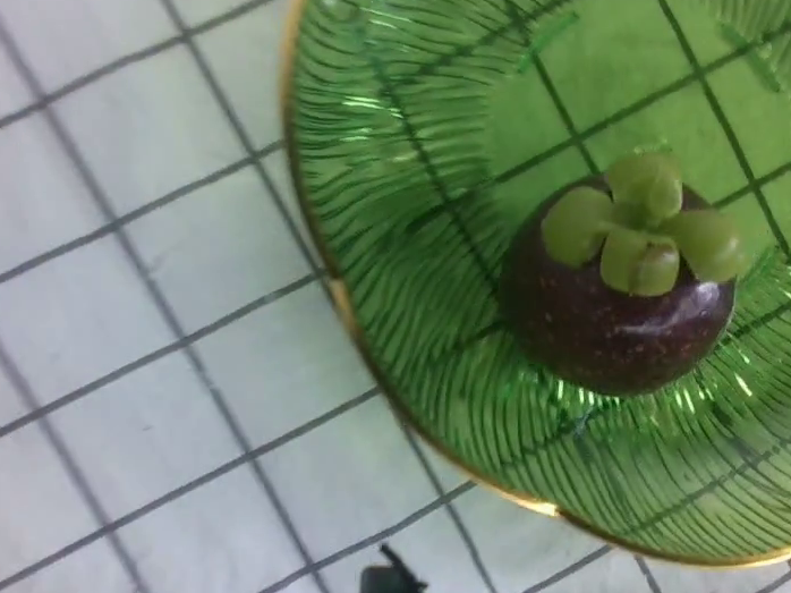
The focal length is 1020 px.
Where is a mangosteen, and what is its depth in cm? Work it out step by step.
Location: (624, 261)
Edges: (535, 361), (707, 203)
Size in the image = sqrt((707 - 535)^2 + (361 - 203)^2) = 234 px
Actual size ≈ 6.4 cm
Depth = focal length * actual size / size in the image = 1020 * 6.4 / 234 = 27.9 cm
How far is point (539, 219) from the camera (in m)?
0.297
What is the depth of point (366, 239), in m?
0.312
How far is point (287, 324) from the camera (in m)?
0.328
